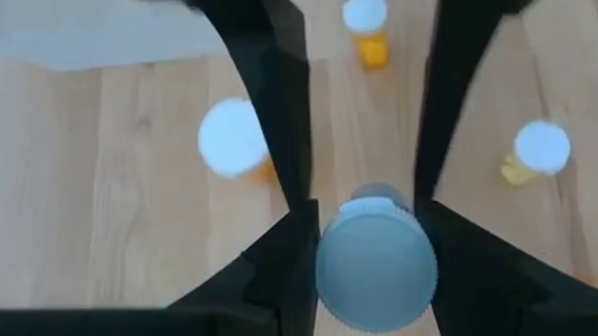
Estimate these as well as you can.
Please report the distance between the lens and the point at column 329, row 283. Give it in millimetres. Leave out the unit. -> 92
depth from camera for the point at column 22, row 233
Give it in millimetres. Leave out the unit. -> 353
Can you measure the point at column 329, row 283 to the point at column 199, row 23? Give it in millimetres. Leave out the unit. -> 244
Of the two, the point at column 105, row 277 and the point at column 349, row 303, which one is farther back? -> point at column 105, row 277
